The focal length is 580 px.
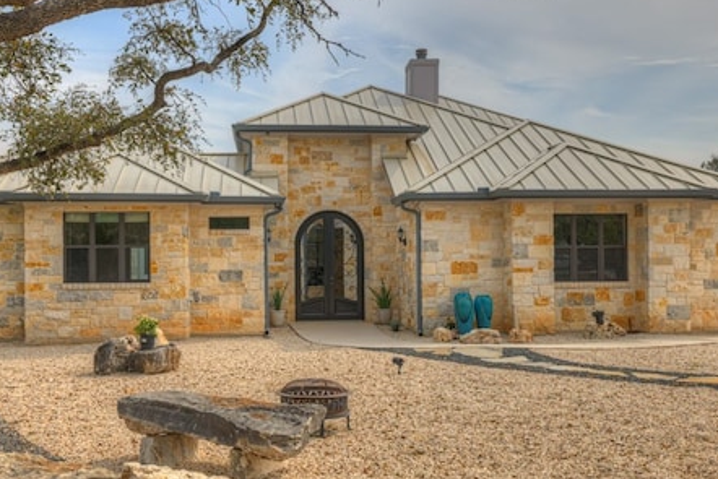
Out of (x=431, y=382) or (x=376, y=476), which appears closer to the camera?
(x=376, y=476)

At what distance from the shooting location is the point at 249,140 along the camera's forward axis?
14640 millimetres

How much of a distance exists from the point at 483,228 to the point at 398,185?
2.27 m

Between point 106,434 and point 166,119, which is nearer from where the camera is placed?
point 106,434

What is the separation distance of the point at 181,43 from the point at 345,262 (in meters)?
7.56

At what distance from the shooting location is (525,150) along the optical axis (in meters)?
15.0

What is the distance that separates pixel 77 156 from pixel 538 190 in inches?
345

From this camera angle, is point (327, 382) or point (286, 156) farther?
point (286, 156)

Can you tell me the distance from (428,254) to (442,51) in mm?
9258

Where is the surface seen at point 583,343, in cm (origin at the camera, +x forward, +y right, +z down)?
(1140, 433, 202)

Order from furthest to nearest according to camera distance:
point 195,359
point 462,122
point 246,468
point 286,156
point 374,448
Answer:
point 462,122 → point 286,156 → point 195,359 → point 374,448 → point 246,468

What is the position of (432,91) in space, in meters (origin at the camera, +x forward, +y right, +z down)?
(19.12, 2.37, -4.78)

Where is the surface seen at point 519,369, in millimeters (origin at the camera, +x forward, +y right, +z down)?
(8955, 2436, 1994)

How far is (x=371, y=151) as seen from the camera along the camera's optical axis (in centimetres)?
1499

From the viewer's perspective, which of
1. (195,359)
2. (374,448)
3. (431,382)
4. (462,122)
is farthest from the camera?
(462,122)

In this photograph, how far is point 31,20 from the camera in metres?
4.39

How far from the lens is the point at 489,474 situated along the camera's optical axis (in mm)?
4651

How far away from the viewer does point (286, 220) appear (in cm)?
1463

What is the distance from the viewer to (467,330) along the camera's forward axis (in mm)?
12101

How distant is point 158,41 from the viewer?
881cm

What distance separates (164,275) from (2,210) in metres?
3.68

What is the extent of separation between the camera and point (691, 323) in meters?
12.9

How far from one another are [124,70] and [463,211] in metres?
7.39
